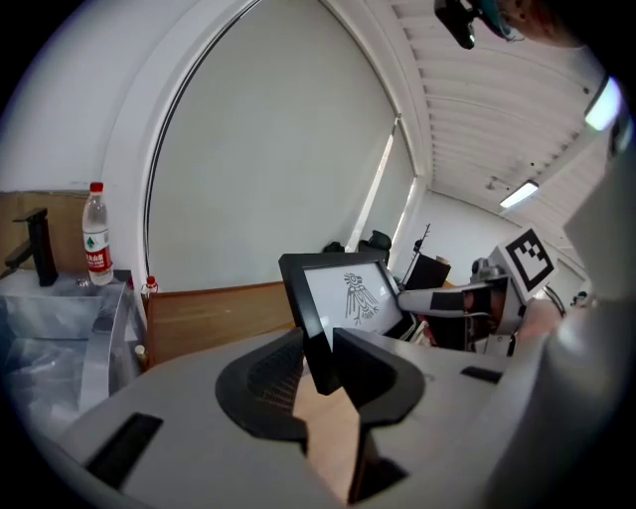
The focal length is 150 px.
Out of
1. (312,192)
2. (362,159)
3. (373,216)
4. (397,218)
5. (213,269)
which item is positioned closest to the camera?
(213,269)

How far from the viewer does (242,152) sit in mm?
568

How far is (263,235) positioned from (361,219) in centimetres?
124.2

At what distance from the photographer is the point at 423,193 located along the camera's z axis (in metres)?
3.036

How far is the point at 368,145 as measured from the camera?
1244 mm

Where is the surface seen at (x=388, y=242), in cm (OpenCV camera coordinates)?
(78.3, -14.6, 160.4)

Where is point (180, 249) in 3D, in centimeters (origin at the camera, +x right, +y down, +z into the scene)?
(-60.7, -2.6, 51.9)

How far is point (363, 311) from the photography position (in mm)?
132

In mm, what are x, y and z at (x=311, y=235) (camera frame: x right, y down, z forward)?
(-59, -159, 1191)

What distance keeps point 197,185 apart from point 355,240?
1.632 metres

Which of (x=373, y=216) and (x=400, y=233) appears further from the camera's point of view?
(x=400, y=233)

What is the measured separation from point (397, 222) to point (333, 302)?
335.8cm

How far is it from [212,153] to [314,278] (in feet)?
2.337

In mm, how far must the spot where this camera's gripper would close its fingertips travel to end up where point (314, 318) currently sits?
12

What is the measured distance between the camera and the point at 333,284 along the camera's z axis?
13.2 cm

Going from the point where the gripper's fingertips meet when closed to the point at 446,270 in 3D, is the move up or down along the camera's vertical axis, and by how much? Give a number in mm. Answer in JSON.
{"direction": "down", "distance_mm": 122}

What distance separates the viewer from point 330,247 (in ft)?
4.735

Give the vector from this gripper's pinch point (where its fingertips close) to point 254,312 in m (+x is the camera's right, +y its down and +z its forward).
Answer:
(-0.258, 0.173, 0.430)

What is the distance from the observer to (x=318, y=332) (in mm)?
107

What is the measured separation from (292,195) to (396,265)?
3.564 meters

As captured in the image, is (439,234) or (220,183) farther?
(439,234)

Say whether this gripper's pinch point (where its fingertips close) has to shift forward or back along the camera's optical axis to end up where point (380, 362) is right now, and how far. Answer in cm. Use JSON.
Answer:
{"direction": "back", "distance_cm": 4.7}

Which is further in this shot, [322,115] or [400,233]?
[400,233]

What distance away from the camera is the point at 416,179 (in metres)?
2.819

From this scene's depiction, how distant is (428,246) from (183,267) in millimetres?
4528

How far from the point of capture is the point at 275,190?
79.6 cm

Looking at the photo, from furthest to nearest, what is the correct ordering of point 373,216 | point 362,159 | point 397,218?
1. point 397,218
2. point 373,216
3. point 362,159
